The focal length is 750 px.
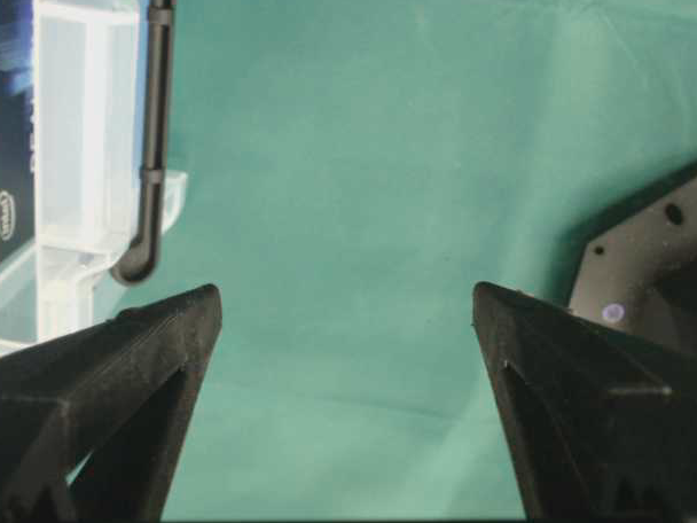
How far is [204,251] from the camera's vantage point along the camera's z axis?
16.33 inches

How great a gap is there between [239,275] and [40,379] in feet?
1.046

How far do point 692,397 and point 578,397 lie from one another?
0.017 meters

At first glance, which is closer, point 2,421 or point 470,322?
point 2,421

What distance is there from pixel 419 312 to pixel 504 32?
157 mm

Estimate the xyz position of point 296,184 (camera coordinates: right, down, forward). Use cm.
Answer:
(-2.8, -4.1, 39.9)

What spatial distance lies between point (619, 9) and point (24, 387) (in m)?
0.345

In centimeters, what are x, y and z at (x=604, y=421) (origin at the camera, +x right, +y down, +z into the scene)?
(3.3, 2.0, 9.5)

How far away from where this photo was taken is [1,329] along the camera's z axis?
27.8cm

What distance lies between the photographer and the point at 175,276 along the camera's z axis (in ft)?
1.381

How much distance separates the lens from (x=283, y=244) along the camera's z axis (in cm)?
41.2

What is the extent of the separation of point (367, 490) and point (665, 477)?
0.412m

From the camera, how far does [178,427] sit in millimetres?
139

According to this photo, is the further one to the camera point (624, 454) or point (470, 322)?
point (470, 322)

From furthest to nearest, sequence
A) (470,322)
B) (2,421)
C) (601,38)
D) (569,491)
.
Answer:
(470,322), (601,38), (569,491), (2,421)

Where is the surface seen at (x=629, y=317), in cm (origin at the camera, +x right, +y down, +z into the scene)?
(15.2, 3.0, 40.1)

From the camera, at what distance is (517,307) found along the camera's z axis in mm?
133

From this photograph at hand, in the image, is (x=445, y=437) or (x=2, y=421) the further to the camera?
(x=445, y=437)

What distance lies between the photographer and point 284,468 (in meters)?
0.468

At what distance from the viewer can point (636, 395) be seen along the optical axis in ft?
0.301

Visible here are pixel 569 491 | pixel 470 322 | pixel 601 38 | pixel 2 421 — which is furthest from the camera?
pixel 470 322

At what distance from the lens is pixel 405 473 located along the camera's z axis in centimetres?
46.6

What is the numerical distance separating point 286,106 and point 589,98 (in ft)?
0.506
